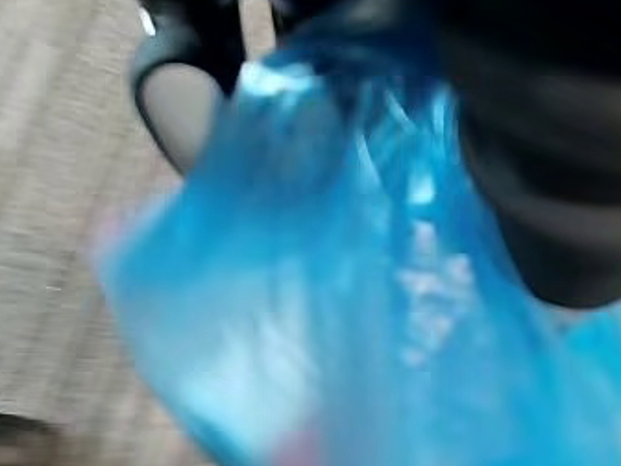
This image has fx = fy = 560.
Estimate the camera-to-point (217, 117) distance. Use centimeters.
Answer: Looks like 10.1 cm.
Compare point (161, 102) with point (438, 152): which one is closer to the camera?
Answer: That's point (438, 152).
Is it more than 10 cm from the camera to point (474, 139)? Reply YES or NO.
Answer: NO.
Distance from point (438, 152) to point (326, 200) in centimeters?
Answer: About 1.9 cm, straight-line.
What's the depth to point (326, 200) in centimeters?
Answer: About 9.1 cm from the camera.
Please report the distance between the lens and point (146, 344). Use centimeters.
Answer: Around 10.9 cm.
